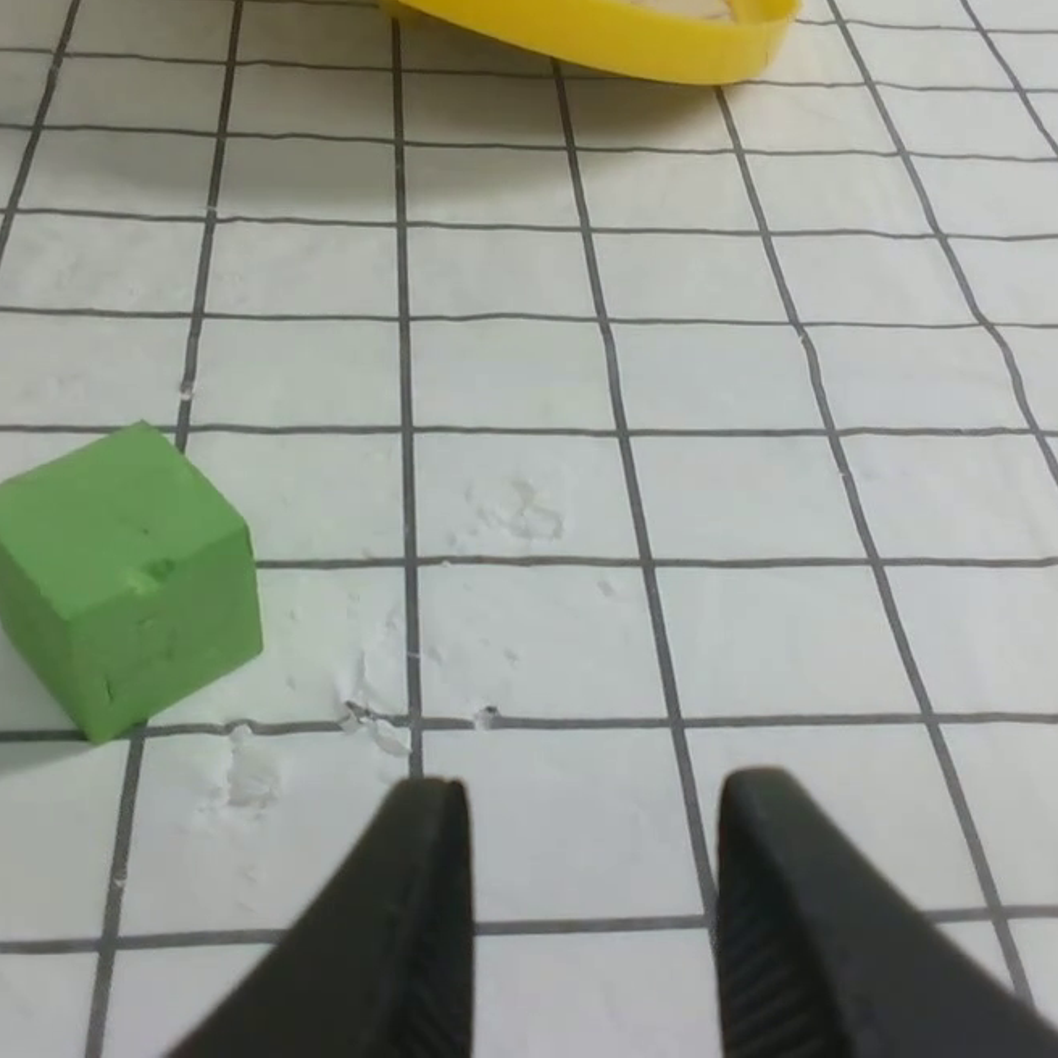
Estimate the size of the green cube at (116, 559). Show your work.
Actual size ≈ 4.6 cm
Endpoints: (64, 455), (185, 696)
Size in the image = √((185 - 64)² + (696 - 455)²) = 270 px
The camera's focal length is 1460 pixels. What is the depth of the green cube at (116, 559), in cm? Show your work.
Depth = focal length · actual size / size in the image = 1460 · 4.6 / 270 = 24.9 cm
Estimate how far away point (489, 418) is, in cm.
32.0
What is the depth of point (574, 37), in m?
0.36
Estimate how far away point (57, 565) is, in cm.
23.4
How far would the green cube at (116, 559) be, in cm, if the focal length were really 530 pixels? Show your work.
Depth = focal length · actual size / size in the image = 530 · 4.6 / 270 = 9.0 cm
